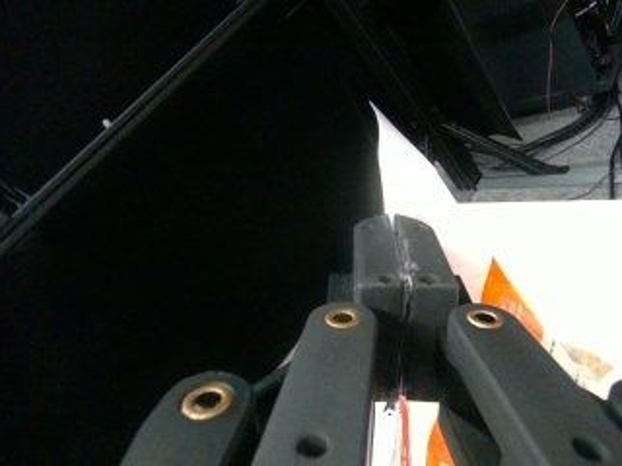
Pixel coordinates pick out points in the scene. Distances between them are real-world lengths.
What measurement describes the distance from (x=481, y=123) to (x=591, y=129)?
15.11 inches

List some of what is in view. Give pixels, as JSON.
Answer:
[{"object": "packet", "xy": [510, 301]}]

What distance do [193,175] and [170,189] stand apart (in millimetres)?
71

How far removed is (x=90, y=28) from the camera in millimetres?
1007

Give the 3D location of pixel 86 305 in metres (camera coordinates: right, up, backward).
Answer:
(-0.515, -0.168, -1.019)

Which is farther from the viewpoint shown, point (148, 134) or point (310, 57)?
point (310, 57)

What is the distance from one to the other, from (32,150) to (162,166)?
265 millimetres

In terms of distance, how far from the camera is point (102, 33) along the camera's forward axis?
1.019m

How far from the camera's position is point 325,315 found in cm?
7.3

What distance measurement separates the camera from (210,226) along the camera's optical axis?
1177 millimetres

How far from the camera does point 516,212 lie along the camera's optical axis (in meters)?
0.482

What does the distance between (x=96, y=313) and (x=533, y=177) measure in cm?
139.8

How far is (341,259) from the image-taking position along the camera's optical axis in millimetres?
1431

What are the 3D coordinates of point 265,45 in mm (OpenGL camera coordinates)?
(-129, 543, -1235)

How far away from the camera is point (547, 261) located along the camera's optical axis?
406mm

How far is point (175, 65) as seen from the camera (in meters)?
1.099

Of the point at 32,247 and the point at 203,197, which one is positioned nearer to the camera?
the point at 32,247

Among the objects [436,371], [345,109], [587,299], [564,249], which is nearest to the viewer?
[436,371]
